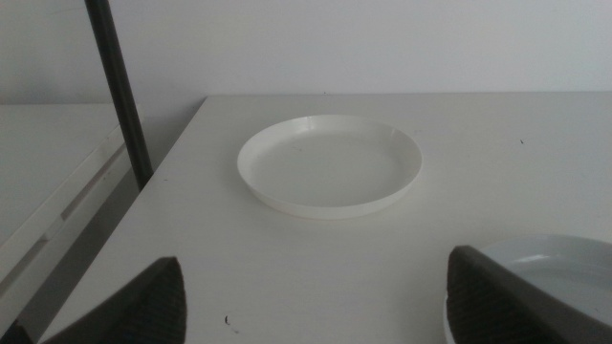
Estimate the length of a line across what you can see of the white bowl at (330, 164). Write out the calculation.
True size ≈ 19.0 cm
Opposite edges: (237, 167), (421, 167)
Apparent size = 421 - 237 = 184 px
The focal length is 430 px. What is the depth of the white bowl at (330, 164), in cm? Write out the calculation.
Depth = focal length * true size / apparent size = 430 * 19.0 / 184 = 44.4 cm
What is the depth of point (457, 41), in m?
0.58
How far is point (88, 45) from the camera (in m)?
0.62
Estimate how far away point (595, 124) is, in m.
0.54
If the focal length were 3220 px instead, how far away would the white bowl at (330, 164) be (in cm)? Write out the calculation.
Depth = focal length * true size / apparent size = 3220 * 19.0 / 184 = 332.5 cm
